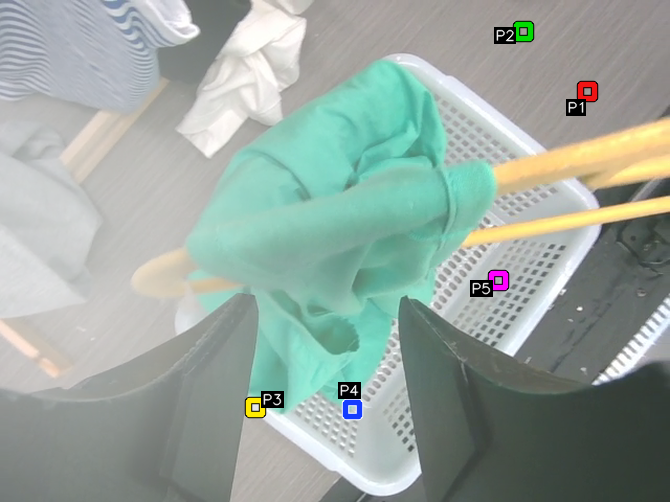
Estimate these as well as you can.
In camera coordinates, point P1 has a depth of 495 mm.
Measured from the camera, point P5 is 445 mm away.
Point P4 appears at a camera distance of 444 mm.
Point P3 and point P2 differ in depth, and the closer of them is point P3.
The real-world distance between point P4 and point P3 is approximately 126 mm.
